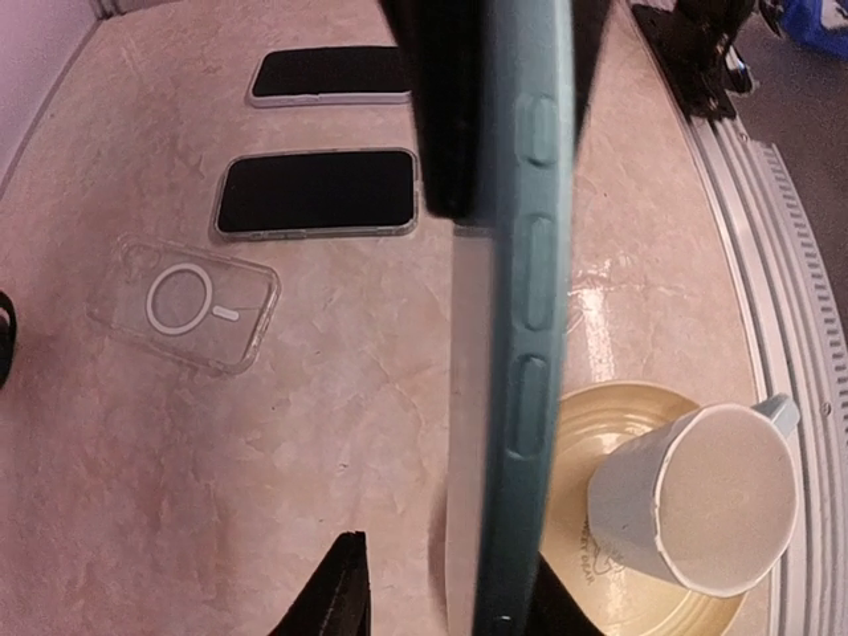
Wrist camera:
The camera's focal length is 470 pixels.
How far is it, along the gripper's heading, from the fingertips to the yellow plate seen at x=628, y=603? Give it in cm. No need to be exact. 7cm
For alignment with the phone seen at x=339, y=192, how should the TCP move sideways and vertically in the tool frame? Give it in cm. No need to be exact. 6cm left, 2cm up
Estimate how far the yellow plate sits to the left or right of the gripper tips. Give it in cm. No need to be exact. 13cm right
In the direction the fingers point, how far is the phone seen at x=339, y=192 ahead of the jaws? Give it in cm. No need to be exact. 27cm
From the hand camera, give the yellow plate's vertical offset from the gripper centerline. Give it in cm. No need to be exact. 18cm down
